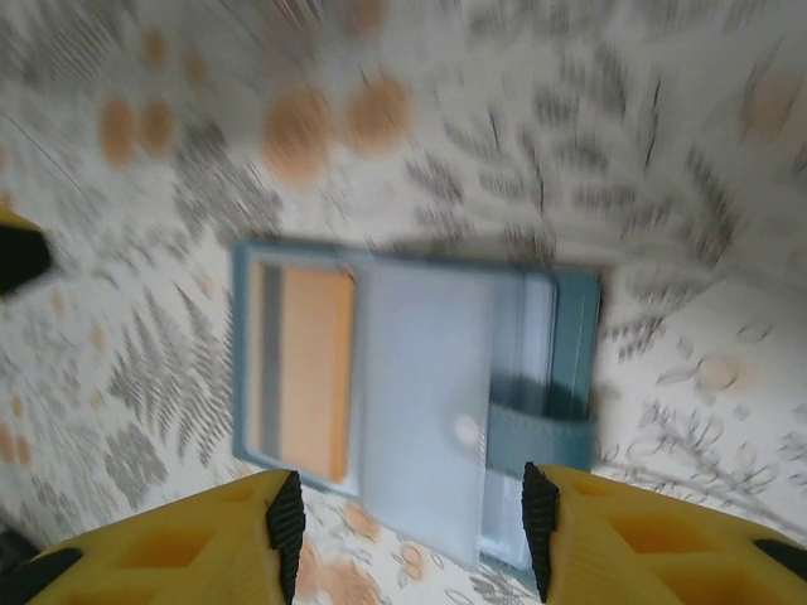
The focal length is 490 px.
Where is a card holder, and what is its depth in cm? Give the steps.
Pixel: (405, 381)
Edges: (393, 529), (422, 259)
Size in pixels = √((422 - 393)² + (529 - 259)²) = 272 px
Real size ≈ 10.0 cm
Depth = focal length · real size / size in pixels = 490 · 10.0 / 272 = 18.0 cm
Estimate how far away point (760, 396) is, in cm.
12.5
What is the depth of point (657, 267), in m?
0.135
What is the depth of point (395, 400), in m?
0.176
